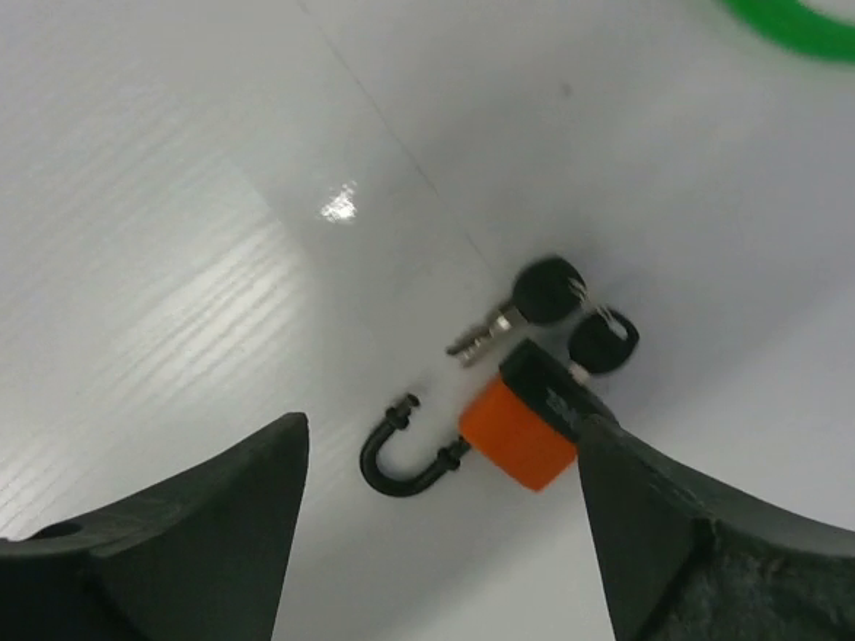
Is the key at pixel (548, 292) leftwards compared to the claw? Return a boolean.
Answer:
False
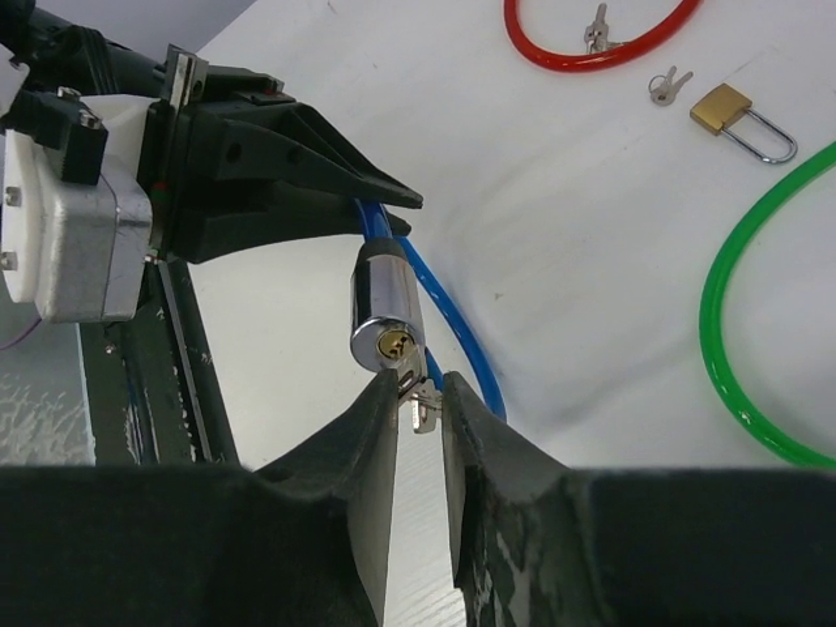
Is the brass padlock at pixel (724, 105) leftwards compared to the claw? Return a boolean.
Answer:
False
